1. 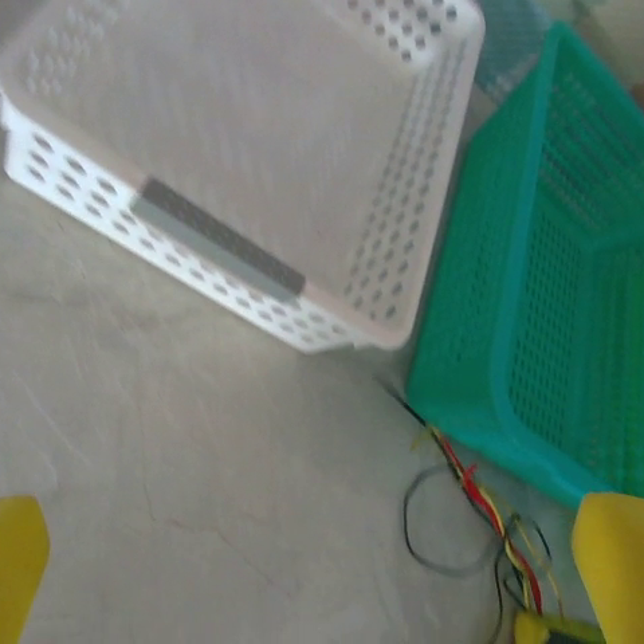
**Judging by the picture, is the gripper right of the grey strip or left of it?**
Right

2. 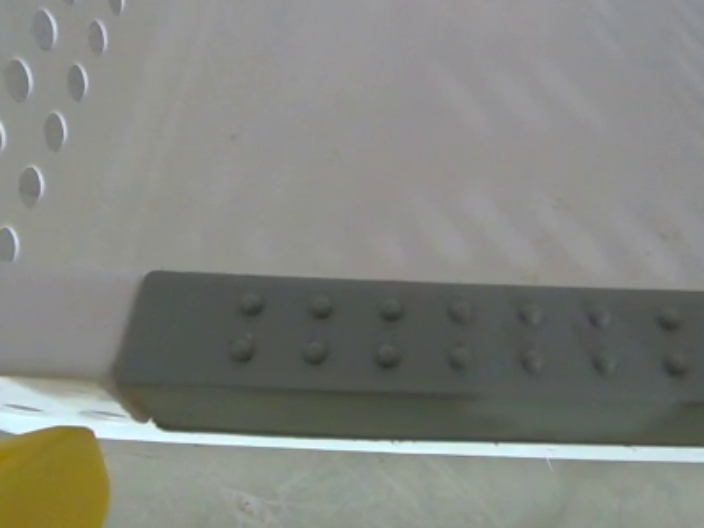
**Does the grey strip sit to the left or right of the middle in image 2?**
Right

